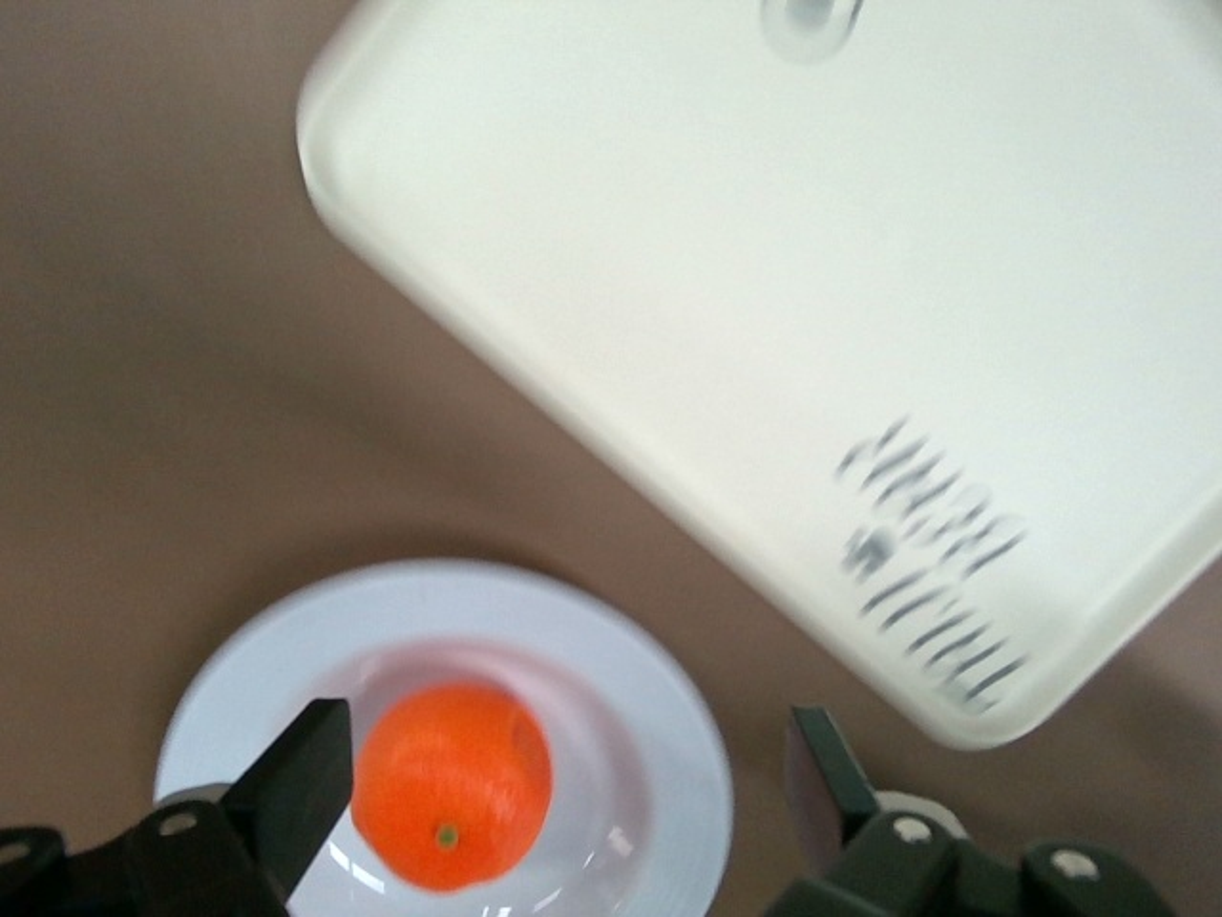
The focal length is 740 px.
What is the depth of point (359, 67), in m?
0.247
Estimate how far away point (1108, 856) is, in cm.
9.6
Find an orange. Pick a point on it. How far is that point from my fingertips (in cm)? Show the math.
Where the fingertips would meet: pixel (570, 746), depth ≈ 16.4 cm
Orange: pixel (455, 786), depth ≈ 24.1 cm
Ahead = object depth − fingertip depth = 24.1 − 16.4 = 7.7 cm
Right of the fingertips ≈ -4.2 cm
Down from the fingertips ≈ 4.2 cm
Distance = √(ahead² + right² + down²) = √(7.7² + (-4.2)² + 4.2²) = 9.7 cm
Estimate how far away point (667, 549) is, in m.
0.294
